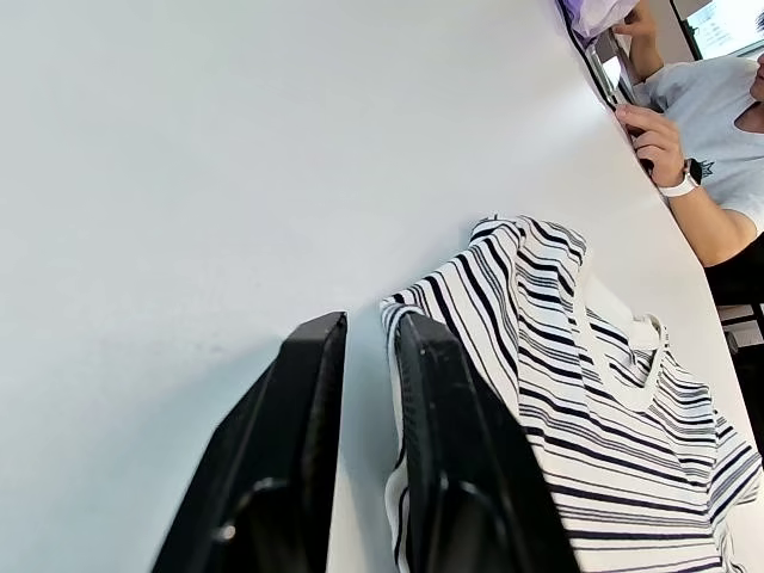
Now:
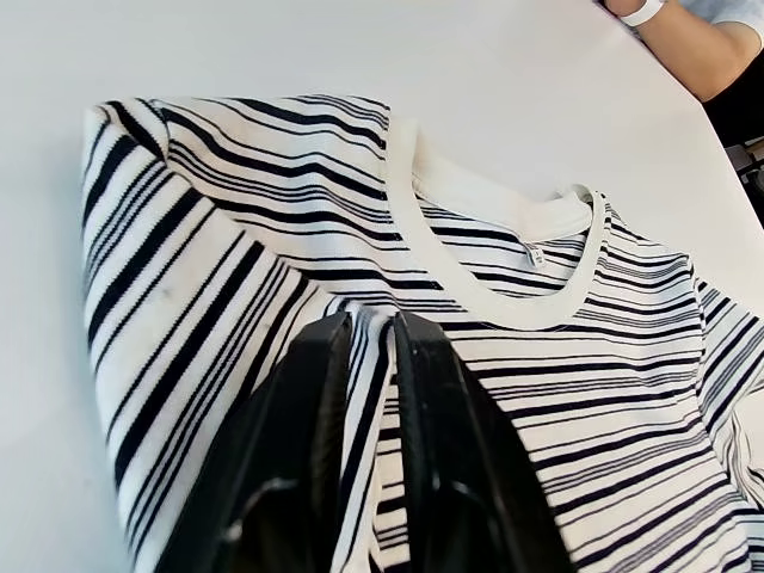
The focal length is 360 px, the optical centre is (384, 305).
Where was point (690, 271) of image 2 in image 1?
[709, 399]
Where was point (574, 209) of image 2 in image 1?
[649, 332]
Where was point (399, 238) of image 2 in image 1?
[574, 321]
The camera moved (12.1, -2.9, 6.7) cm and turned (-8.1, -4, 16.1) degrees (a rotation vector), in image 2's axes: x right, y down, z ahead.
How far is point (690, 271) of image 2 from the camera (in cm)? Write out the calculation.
Same point in image 1: (709, 399)
Lens distortion: small
Without the rotation = (709, 399) rotated by (8.1, 4, -16.1) degrees = (762, 249)
Disparity in x = 762 − 690 = 72 px
Pixels from centre = 762 − 384 = 378 px
Depth = (focal length × move right − pixels from centre × move ahead) ÷ disparity = (360 × 12.1 − 378 × 6.7) ÷ 72 = (4356 − 2532.6) ÷ 72 = 1823.4 ÷ 72 = 25.3 cm
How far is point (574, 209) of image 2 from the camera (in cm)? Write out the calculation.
Same point in image 1: (649, 332)
Lens distortion: small
Without the rotation = (649, 332) rotated by (8.1, 4, -16.1) degrees = (683, 198)
Disparity in x = 683 − 574 = 109 px
Pixels from centre = 683 − 384 = 299 px
Depth = (focal length × move right − pixels from centre × move ahead) ÷ disparity = (360 × 12.1 − 299 × 6.7) ÷ 109 = (4356 − 2003.3) ÷ 109 = 2352.7 ÷ 109 = 21.6 cm
